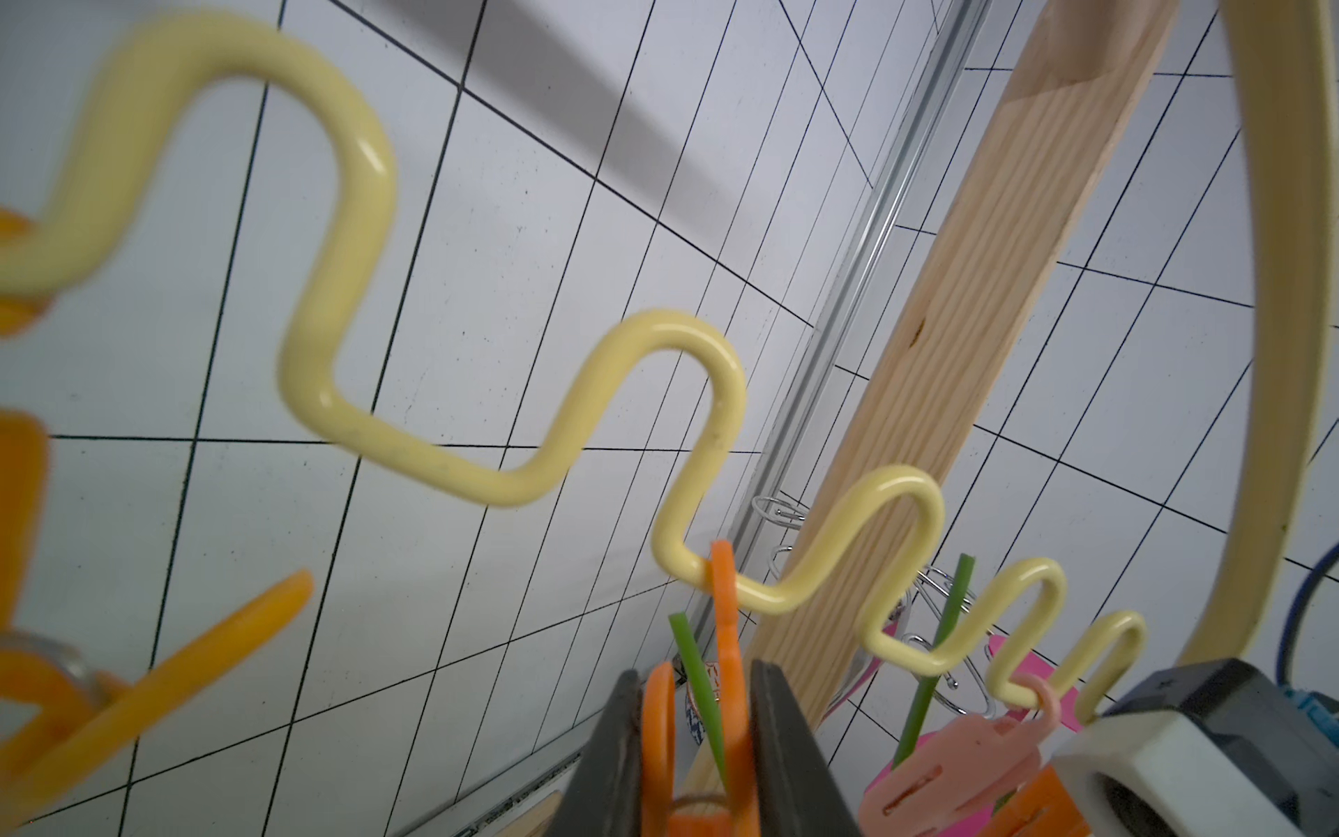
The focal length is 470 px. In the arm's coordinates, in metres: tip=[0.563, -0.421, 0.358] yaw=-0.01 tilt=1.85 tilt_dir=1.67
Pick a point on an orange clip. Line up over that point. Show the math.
Orange clip: pixel (657, 774)
Spot straight below the gripper: (692, 686)
Offset right in the image ≈ -0.006 m
Offset up in the image ≈ -0.021 m
Image right, in the arm's axes = (cos(yaw), sin(yaw)) = (cos(-0.01), sin(-0.01)) = (1.000, -0.010)
Image up, in the arm's axes = (-sin(yaw), cos(yaw)) = (0.010, 1.000)
Move = offset right · image right + offset up · image up = -0.006 · (1.000, -0.010) + (-0.021) · (0.010, 1.000) = (-0.006, -0.021) m
Target = tip + move = (0.563, -0.421) + (-0.006, -0.021) = (0.557, -0.442) m
Distance to move = √((-0.006)² + (-0.021)²) = 0.022 m
Lined up already (within 0.02 m)? 0.022 ≥ 0.02, so no
